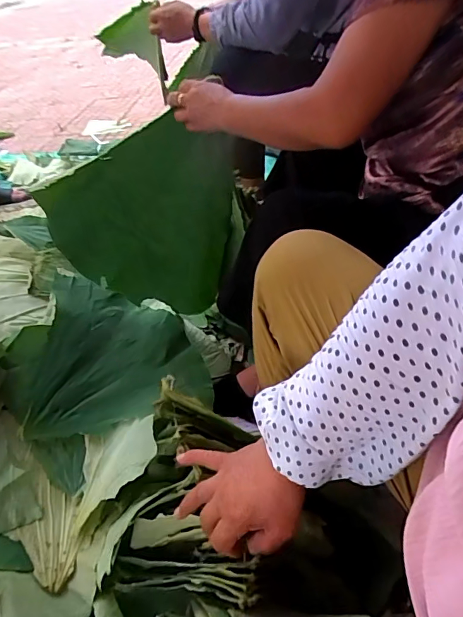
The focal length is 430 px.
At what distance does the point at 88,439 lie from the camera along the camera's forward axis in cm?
79.0

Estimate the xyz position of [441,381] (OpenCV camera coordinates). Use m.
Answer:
(0.155, 0.054, 0.322)

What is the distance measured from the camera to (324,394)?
1.279ft

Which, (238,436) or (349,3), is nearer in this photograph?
(238,436)

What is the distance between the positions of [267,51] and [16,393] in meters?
1.011

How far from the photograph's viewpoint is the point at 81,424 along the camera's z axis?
795 mm

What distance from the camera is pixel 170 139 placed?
811 millimetres

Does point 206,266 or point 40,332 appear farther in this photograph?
point 206,266

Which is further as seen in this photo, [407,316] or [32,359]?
[32,359]

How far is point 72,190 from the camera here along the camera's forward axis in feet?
2.753

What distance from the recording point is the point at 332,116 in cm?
60.2

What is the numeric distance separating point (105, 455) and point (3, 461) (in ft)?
0.546

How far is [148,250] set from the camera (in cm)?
92.3

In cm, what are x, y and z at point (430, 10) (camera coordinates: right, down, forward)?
(23.0, -34.4, 50.2)

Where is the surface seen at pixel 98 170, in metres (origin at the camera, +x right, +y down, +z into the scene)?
(-0.254, -0.262, 0.823)

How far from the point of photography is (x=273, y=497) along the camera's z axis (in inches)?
17.08

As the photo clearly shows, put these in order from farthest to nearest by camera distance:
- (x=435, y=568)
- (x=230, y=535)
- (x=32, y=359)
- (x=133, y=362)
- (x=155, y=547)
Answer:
(x=133, y=362)
(x=32, y=359)
(x=155, y=547)
(x=230, y=535)
(x=435, y=568)

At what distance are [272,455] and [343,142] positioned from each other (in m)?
0.451

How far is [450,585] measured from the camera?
0.939ft

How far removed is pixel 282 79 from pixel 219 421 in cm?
103.1

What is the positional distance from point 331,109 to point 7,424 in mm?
735

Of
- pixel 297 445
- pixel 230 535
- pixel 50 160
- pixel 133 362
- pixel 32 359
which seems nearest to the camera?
pixel 297 445

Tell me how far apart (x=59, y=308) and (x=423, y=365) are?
754mm
